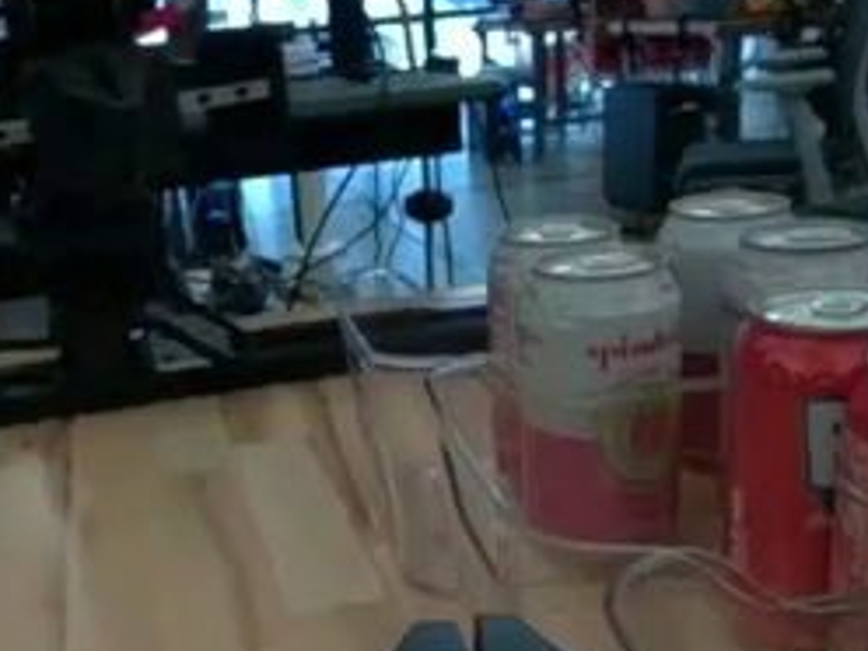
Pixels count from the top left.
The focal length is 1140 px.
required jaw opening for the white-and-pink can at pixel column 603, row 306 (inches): 2.4
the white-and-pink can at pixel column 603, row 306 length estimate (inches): 4.7
